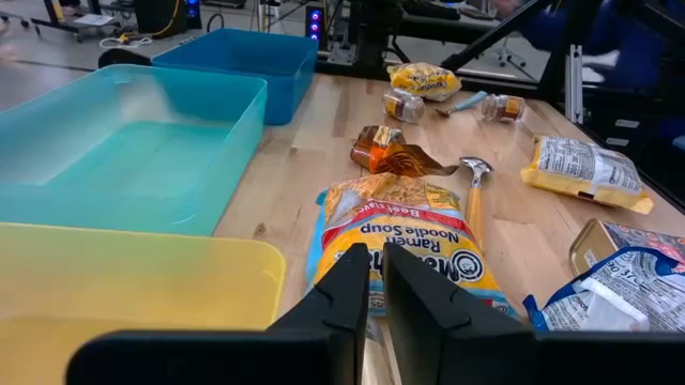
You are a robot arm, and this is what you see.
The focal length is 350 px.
### Horizontally in the camera view, the space between the ramen noodle packet at (581, 170) and the jar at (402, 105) lies on which side of the jar, right or left?
right

### To crop away whatever lies beyond the ramen noodle packet at (581, 170), on the side opposite the jar, which edge of the image would you trim, right or left?
right

